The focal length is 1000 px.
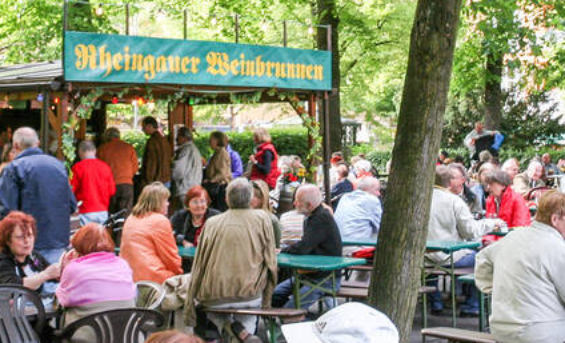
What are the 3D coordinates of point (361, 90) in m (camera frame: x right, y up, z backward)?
(2.69, 2.78, -34.55)

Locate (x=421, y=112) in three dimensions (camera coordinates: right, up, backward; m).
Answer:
(0.83, 0.35, -6.04)

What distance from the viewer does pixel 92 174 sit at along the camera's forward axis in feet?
41.2

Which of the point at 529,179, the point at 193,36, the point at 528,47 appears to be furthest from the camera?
the point at 193,36

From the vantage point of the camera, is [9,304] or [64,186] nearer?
[9,304]

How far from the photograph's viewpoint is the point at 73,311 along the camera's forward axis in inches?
253

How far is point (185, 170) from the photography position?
15508 mm

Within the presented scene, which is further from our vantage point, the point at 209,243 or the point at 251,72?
the point at 251,72

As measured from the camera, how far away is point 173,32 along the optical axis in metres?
42.6

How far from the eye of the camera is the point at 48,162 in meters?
9.74

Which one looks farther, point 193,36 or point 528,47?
point 193,36

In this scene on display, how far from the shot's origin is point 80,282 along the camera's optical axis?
6.38 meters

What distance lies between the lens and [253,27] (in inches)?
943

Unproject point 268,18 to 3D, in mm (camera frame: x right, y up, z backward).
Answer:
(-353, 3783, -24747)

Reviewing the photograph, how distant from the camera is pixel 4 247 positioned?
22.9 ft

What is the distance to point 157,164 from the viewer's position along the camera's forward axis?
622 inches

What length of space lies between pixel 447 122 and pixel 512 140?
7.12 feet

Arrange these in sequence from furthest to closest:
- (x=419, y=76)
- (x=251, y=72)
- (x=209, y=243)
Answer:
1. (x=251, y=72)
2. (x=209, y=243)
3. (x=419, y=76)

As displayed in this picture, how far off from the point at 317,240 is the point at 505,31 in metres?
2.76

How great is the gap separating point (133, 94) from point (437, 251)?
656cm

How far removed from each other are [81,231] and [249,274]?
202 cm

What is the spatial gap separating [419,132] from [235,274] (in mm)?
2643

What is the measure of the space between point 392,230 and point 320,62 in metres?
9.50
